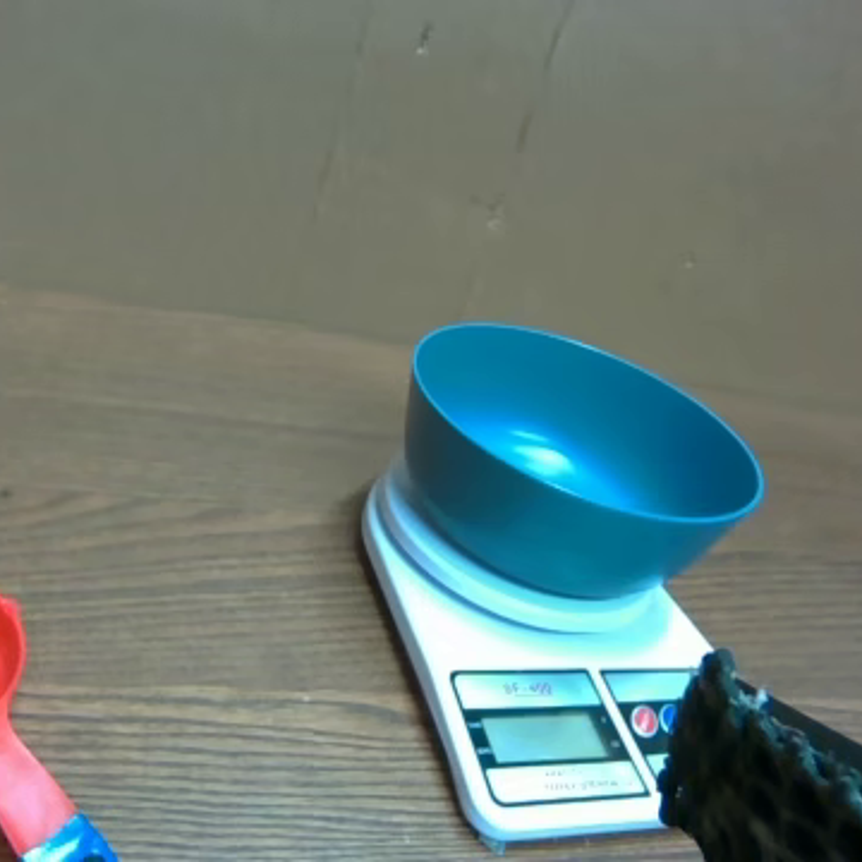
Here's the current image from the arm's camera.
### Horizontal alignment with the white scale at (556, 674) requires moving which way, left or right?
It's right for the white scale.

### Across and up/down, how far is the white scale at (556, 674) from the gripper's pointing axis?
You'd move 0.10 m to the right and 0.16 m down.

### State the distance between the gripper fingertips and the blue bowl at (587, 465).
I'd put it at 0.37 m.

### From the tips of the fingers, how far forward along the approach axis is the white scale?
I'd say 0.18 m.

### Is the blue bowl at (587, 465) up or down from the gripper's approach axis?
For pointing at the blue bowl at (587, 465), the required vertical shift in gripper coordinates is down.

